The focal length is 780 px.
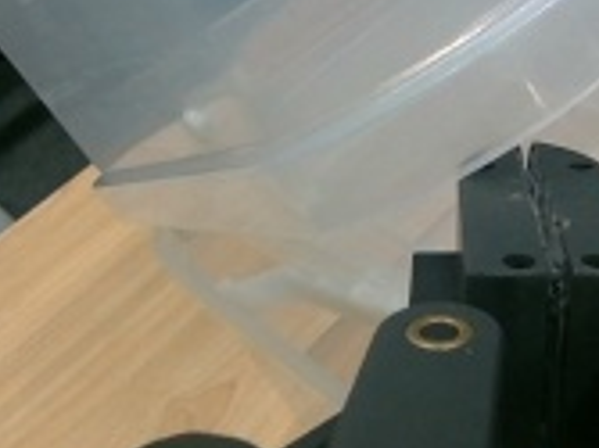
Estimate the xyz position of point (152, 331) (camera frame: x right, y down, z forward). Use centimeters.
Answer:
(-6.1, 4.7, 35.9)

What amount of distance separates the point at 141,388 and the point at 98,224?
0.114 m

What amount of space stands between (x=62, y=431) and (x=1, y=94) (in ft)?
5.727

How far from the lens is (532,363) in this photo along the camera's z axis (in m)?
0.084

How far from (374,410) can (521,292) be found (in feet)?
0.083

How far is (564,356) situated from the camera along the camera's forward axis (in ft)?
0.276

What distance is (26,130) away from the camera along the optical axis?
1812mm

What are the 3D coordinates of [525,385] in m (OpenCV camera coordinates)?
(0.025, 0.018, 0.085)

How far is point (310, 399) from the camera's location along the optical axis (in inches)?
11.97

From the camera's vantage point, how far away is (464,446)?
0.199 feet

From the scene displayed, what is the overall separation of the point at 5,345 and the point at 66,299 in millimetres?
32

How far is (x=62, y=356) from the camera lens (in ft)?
1.203

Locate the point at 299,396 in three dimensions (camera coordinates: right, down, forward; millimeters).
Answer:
(1, 66, 308)

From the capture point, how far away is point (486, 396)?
66mm

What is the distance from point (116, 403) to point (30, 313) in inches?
3.14

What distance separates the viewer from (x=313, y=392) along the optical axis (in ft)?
0.974

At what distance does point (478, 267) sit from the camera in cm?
8.5
